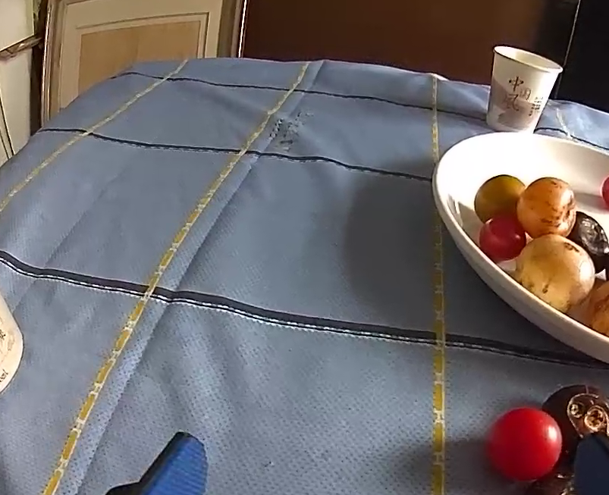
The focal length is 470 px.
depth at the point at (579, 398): 0.167 metres.
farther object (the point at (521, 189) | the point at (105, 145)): The point at (105, 145).
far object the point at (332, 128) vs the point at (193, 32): The point at (193, 32).
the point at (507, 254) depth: 0.250 metres.
